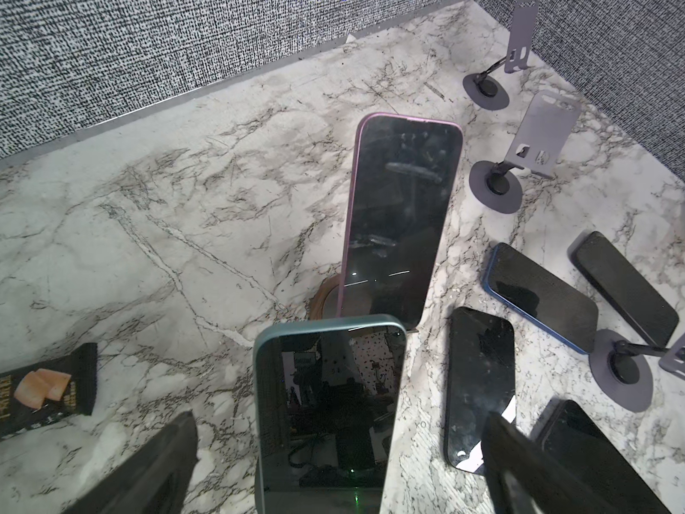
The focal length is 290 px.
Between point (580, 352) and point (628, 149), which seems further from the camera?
point (628, 149)

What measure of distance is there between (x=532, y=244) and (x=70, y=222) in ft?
1.730

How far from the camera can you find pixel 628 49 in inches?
21.33

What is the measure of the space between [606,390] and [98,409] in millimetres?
503

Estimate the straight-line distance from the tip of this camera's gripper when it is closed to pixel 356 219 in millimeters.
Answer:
115

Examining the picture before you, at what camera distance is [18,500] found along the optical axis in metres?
0.191

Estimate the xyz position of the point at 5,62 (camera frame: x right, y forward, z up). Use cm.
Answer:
(-31.2, 26.0, 16.8)

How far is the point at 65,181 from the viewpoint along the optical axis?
0.926 ft

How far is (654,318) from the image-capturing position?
1.247ft

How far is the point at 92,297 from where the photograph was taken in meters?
0.249

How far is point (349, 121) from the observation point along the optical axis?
1.315 feet

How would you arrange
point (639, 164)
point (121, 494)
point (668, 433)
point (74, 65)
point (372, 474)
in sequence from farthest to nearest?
point (639, 164) > point (668, 433) > point (74, 65) > point (372, 474) > point (121, 494)

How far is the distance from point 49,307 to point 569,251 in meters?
0.583

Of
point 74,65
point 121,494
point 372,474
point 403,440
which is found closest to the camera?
point 121,494

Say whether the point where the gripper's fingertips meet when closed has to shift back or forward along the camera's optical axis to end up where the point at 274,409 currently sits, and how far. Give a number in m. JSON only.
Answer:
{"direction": "forward", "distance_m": 0.032}

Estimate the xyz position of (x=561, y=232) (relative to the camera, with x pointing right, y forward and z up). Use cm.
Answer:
(30.4, 40.9, 3.1)

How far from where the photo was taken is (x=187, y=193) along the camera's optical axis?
0.307 m

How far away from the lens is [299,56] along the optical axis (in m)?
0.430

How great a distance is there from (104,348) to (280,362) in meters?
0.215

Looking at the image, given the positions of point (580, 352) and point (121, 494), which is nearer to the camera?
point (121, 494)

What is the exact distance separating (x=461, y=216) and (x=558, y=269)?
0.142m

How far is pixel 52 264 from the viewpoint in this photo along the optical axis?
0.826ft

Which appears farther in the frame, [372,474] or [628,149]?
[628,149]

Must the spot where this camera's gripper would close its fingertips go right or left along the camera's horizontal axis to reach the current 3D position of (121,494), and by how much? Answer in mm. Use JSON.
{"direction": "left", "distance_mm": 46}

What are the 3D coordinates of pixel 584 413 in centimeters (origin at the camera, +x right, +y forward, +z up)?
(24.8, 30.1, -15.1)

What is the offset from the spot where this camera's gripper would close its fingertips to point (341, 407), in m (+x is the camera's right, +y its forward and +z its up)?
(0.002, 0.042, -0.016)

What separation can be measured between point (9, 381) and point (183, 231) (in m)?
0.161
